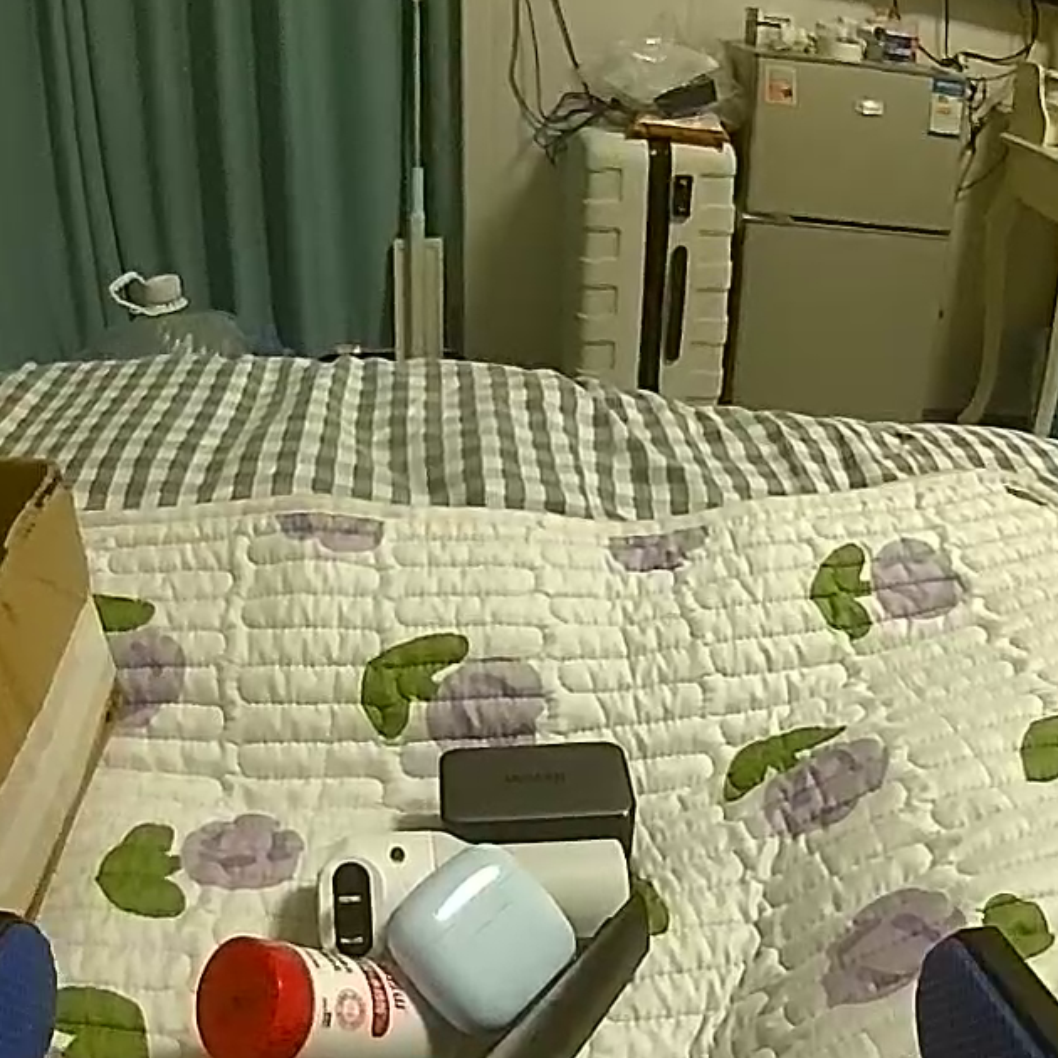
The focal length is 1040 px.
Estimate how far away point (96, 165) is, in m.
2.028
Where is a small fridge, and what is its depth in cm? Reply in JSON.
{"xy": [847, 237], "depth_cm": 168.8}
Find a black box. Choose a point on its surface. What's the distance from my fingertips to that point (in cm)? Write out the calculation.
Where the fingertips would meet: at (501, 909), depth: about 12.9 cm
Black box: at (536, 791), depth: about 34.8 cm
Ahead = object depth - fingertip depth = 34.8 - 12.9 = 21.9 cm
Right of the fingertips: about 1.4 cm
Down from the fingertips: about 2.0 cm
Straight-line distance = sqrt(ahead^2 + right^2 + down^2) = sqrt(21.9^2 + 1.4^2 + 2.0^2) = 22.0 cm
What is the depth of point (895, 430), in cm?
58.3
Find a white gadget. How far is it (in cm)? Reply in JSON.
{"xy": [385, 875], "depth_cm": 30.4}
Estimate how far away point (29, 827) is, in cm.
29.6
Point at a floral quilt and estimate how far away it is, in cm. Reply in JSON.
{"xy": [830, 707], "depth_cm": 39.5}
